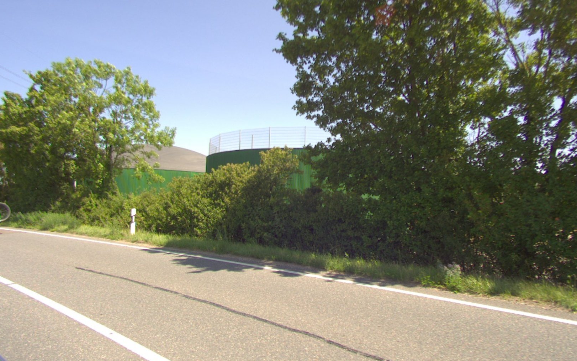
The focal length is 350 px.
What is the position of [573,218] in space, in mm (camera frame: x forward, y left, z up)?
(6144, -4875, -638)

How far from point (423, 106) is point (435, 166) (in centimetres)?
139

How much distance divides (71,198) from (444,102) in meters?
17.9

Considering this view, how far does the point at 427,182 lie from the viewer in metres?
8.24

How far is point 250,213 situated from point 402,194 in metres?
4.64

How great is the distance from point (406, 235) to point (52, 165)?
60.1ft

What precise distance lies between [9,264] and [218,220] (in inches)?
219

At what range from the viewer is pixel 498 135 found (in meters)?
8.68

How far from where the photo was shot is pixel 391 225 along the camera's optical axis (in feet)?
26.5

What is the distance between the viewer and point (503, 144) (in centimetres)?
850

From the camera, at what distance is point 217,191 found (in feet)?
40.6

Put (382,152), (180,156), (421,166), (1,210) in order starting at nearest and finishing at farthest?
(421,166) → (382,152) → (1,210) → (180,156)

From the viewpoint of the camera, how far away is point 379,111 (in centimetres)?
905

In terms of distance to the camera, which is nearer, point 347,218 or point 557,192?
point 557,192

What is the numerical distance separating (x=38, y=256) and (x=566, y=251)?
11.1 meters

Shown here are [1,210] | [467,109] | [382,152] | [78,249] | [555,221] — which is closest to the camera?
[555,221]

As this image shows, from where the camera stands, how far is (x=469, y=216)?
24.3ft

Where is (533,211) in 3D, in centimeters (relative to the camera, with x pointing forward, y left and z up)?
(654, -447, -55)

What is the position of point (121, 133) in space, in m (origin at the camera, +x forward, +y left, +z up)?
(18.64, 8.79, 2.42)

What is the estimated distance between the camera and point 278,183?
37.0 feet

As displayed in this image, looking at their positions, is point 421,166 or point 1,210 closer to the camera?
point 421,166

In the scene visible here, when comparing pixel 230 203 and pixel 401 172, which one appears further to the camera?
pixel 230 203

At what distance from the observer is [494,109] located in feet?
24.4
